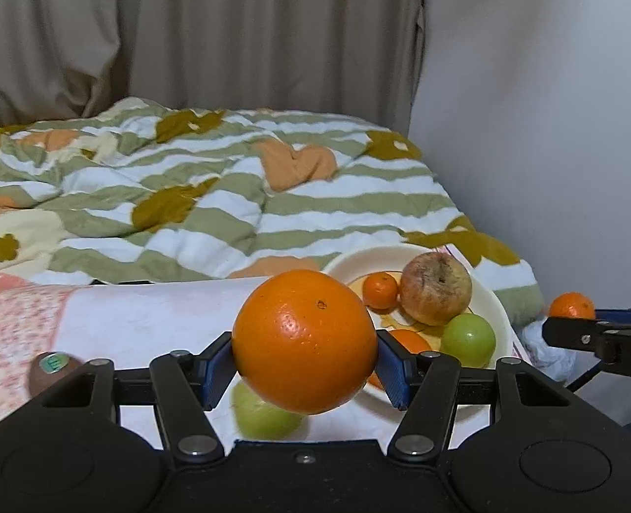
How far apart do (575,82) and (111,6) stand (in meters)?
1.329

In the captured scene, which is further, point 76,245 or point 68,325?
point 76,245

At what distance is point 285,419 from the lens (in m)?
0.237

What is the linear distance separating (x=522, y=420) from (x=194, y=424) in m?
0.070

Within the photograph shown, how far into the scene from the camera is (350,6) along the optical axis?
1141 mm

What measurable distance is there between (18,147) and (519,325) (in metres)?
1.276

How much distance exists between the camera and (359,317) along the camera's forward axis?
131 mm

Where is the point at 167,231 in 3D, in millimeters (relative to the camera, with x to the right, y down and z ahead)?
(-271, -46, 637)

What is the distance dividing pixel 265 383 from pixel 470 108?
111.1 centimetres

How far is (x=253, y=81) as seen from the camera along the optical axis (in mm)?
1272

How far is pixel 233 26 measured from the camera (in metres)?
1.117

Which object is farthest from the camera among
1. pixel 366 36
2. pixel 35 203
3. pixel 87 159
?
pixel 366 36

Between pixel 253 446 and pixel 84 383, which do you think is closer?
pixel 253 446

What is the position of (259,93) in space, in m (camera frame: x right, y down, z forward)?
(-0.212, -0.622, 1.306)

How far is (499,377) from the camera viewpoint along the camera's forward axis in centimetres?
8.8

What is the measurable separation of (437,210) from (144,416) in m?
0.764

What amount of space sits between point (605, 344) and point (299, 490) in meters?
0.153

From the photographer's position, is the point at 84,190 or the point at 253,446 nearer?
the point at 253,446

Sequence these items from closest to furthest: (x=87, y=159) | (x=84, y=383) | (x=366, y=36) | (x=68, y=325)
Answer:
(x=84, y=383) < (x=68, y=325) < (x=87, y=159) < (x=366, y=36)

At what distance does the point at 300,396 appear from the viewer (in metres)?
0.120

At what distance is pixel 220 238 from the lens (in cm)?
64.7

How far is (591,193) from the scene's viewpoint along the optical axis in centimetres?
61.6

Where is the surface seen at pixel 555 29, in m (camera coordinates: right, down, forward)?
(0.567, -0.529, 0.601)
